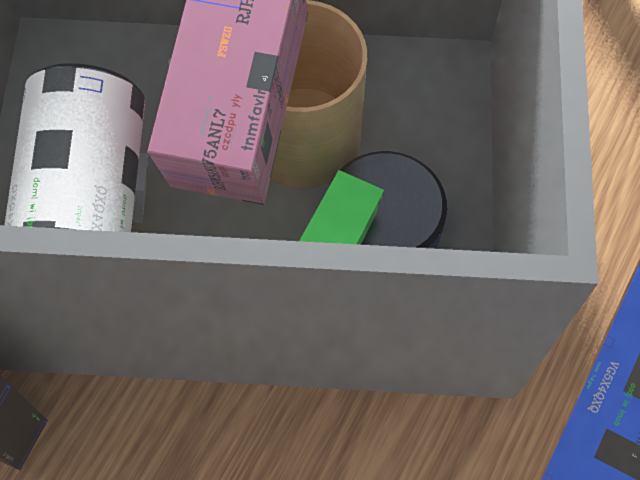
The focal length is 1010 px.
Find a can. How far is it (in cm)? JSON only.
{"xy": [77, 150], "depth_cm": 58.8}
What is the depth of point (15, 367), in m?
0.683
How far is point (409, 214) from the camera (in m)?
0.697
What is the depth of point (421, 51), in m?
0.791
